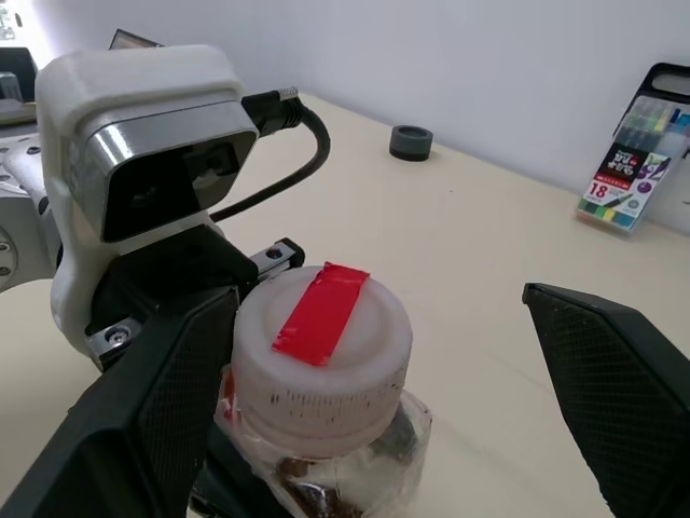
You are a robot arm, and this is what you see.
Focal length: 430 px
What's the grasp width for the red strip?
About 0.012m

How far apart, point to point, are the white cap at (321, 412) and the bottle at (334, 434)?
About 0.007m

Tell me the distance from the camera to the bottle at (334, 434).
About 0.089m

